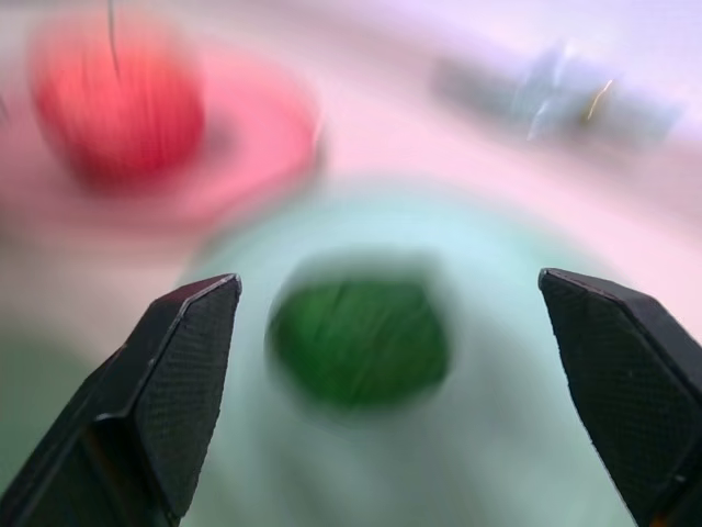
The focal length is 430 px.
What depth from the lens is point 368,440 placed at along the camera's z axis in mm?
148

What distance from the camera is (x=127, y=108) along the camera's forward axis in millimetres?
207

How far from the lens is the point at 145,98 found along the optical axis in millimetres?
211

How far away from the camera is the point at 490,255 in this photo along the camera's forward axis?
21.0 cm

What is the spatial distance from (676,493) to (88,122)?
0.783ft

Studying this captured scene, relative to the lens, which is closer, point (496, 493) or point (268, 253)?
point (496, 493)

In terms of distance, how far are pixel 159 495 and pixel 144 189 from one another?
7.62 inches

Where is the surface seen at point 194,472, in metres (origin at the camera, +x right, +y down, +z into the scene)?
(-0.026, 0.036, 0.074)

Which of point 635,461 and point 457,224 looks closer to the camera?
point 635,461

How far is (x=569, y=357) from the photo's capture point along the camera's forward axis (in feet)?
0.291

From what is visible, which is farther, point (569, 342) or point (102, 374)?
point (569, 342)

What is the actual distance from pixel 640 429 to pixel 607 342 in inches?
0.58

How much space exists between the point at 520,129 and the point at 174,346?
1.241 ft

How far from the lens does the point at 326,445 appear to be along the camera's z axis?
0.146m

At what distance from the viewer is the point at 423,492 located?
0.140 metres

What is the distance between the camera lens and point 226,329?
92 mm

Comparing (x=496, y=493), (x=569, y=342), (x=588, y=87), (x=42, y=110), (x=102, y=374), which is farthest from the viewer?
(x=588, y=87)

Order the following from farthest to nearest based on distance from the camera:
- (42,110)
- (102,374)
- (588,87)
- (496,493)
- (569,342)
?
(588,87), (42,110), (496,493), (569,342), (102,374)

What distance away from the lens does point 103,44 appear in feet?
0.698

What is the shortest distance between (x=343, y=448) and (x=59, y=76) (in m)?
0.207

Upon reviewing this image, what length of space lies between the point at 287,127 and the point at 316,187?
0.229ft

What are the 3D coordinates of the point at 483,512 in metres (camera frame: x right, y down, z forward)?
(0.044, 0.079, 0.135)

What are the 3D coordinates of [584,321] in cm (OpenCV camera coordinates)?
(4.6, 1.1, 8.3)
